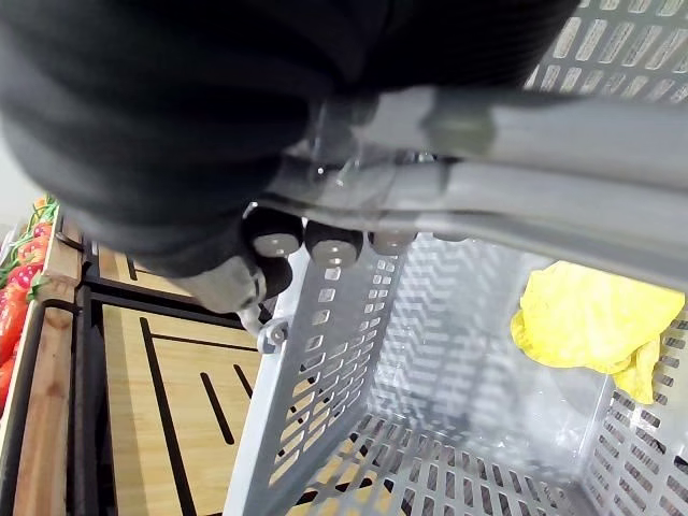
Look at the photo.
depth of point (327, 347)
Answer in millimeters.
211 millimeters
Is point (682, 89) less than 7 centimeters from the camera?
no
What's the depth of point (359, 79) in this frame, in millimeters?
62 millimeters
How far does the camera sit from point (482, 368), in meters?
0.297 meters
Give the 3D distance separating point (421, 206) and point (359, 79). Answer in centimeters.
2.7 centimeters
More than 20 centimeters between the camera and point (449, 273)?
yes
